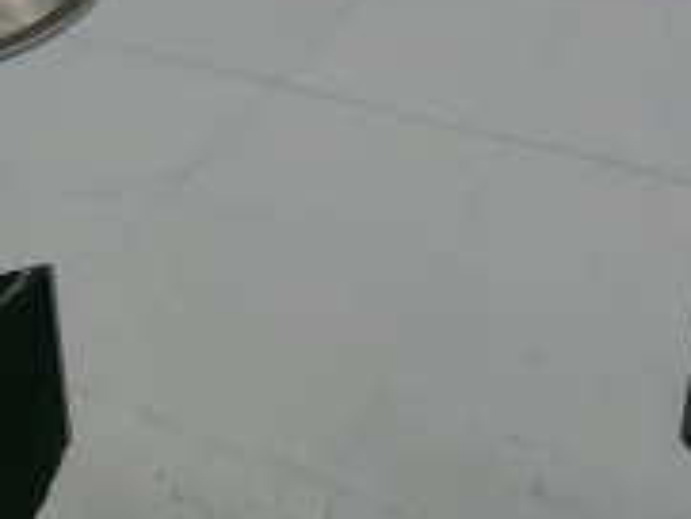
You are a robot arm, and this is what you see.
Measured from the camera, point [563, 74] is 26.7 centimeters away.
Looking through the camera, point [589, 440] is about 16.2 centimeters away.
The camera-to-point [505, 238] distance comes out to 20.6 centimeters.
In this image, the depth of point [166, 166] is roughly 22.3 centimeters.
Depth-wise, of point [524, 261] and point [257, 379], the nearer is point [257, 379].
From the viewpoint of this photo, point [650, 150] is 23.7 centimeters away.
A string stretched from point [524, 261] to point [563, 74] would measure 9.3 centimeters.
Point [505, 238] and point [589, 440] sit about 6.0 centimeters from each other.
